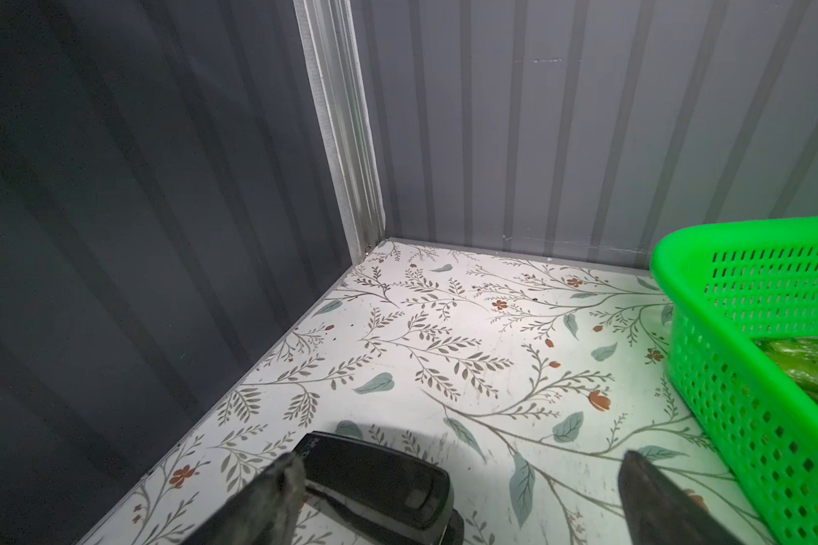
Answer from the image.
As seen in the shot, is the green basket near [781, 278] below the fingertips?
no
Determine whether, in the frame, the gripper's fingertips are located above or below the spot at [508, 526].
above
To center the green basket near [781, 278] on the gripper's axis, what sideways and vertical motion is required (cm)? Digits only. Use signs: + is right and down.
[25.2, 2.2]
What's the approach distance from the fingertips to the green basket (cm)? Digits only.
16.3
